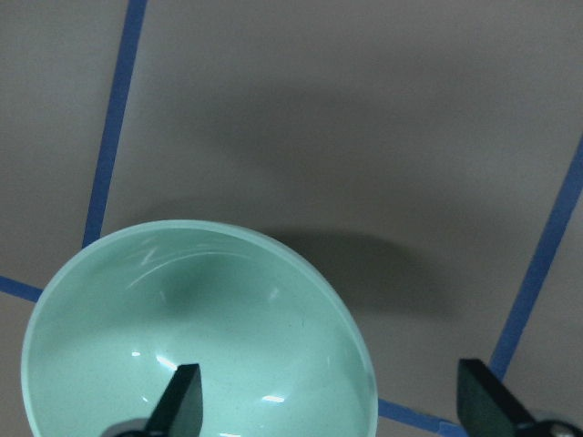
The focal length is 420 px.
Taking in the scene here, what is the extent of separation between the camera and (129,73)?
22.0 centimetres

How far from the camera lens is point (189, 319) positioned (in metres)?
0.229

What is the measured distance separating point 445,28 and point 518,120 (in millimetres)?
55

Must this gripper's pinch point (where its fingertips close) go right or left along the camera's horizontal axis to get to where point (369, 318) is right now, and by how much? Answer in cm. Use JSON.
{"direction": "right", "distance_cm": 2.7}

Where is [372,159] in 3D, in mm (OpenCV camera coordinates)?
(39, -30, 211)

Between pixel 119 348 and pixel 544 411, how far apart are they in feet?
0.726

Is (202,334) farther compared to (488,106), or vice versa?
(202,334)

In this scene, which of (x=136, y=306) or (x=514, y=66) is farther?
(x=136, y=306)

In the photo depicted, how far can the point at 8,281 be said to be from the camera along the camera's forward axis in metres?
0.248

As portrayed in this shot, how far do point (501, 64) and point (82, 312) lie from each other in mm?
227

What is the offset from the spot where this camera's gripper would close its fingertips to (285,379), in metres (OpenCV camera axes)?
(-0.017, 0.028, 0.066)

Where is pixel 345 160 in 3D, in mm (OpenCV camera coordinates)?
(26, -30, 213)

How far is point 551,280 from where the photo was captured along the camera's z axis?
0.683 feet

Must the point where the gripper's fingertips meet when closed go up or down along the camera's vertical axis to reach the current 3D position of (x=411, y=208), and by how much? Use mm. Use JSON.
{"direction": "up", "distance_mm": 63}

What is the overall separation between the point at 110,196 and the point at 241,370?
12.0cm

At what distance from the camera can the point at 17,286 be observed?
0.814ft

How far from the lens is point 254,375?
0.229m

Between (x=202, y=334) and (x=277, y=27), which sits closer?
(x=277, y=27)

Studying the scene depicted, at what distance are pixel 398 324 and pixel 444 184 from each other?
7.6 cm

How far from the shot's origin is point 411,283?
0.715 feet

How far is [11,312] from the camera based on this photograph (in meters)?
0.251

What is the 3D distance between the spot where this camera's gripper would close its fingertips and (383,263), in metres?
0.076

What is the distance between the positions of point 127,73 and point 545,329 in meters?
0.251

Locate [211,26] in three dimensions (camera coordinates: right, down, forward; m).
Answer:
(-0.041, -0.097, 0.211)

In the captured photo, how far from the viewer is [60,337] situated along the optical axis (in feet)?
0.625
